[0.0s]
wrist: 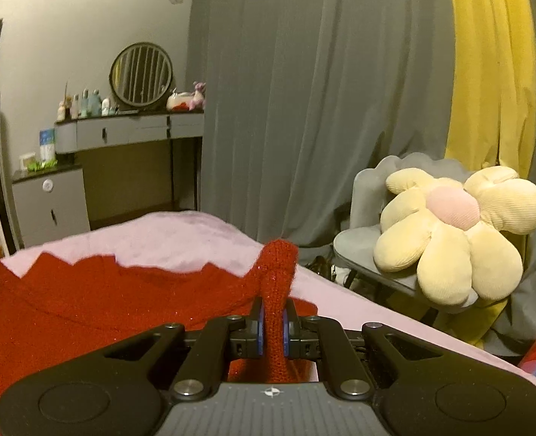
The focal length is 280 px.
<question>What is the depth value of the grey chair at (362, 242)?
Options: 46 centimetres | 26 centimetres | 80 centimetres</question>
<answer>80 centimetres</answer>
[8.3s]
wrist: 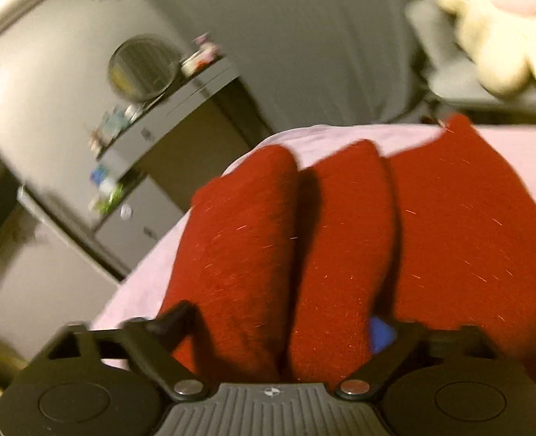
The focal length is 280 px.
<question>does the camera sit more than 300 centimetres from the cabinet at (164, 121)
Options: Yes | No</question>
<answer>No</answer>
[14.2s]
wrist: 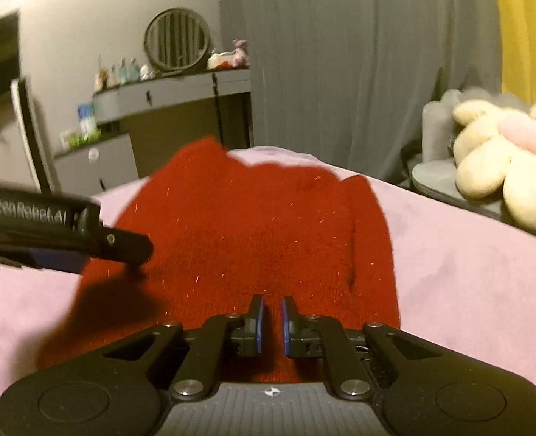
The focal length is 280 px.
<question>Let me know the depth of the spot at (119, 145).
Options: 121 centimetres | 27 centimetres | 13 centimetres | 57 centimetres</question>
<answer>121 centimetres</answer>
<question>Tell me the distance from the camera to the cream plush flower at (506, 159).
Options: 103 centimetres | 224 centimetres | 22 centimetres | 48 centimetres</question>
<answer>48 centimetres</answer>
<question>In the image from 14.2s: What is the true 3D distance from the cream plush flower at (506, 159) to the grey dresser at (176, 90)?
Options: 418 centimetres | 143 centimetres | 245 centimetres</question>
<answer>143 centimetres</answer>
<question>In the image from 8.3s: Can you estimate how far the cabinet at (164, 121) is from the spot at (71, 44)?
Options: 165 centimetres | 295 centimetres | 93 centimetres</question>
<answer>93 centimetres</answer>
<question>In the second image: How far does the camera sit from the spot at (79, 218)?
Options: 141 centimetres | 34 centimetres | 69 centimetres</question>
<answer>141 centimetres</answer>
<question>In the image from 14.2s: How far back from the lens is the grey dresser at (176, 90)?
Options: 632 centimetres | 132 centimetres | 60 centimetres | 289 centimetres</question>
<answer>132 centimetres</answer>
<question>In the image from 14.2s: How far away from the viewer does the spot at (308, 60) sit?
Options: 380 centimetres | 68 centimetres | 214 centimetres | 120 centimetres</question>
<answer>120 centimetres</answer>
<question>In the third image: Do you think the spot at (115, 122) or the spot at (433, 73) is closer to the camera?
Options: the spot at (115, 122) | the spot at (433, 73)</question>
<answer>the spot at (433, 73)</answer>
